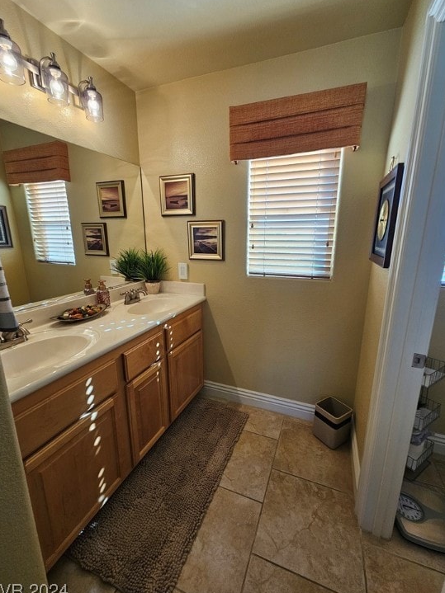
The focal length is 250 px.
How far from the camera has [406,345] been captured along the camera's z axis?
1.01 m

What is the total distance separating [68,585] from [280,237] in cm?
205

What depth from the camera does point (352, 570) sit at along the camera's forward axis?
1099 mm

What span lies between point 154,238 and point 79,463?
160 cm

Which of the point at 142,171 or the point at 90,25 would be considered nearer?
the point at 90,25

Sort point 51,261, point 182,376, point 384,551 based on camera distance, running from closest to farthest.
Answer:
point 384,551 → point 51,261 → point 182,376

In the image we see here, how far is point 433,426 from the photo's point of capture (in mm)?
1665

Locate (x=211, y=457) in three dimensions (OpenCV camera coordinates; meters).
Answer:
(-0.07, 1.04, 1.63)

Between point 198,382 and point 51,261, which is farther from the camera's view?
point 198,382

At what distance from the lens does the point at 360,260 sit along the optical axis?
5.27 ft

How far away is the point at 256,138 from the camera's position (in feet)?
5.35

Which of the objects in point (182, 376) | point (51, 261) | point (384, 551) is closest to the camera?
point (384, 551)

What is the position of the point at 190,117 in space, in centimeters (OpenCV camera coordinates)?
(-24, -131, 181)

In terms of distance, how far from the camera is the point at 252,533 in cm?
123

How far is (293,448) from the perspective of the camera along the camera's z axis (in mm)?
1717

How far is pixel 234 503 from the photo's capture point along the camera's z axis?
137 centimetres

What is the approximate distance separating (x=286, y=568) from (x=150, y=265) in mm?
1960

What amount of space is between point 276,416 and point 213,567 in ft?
3.43

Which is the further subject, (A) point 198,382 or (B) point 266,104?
(A) point 198,382

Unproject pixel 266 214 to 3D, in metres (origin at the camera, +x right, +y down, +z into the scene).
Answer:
(0.31, -0.58, 1.77)

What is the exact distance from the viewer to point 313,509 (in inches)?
52.8

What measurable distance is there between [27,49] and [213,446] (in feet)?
8.18

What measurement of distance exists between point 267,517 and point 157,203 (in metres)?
2.19
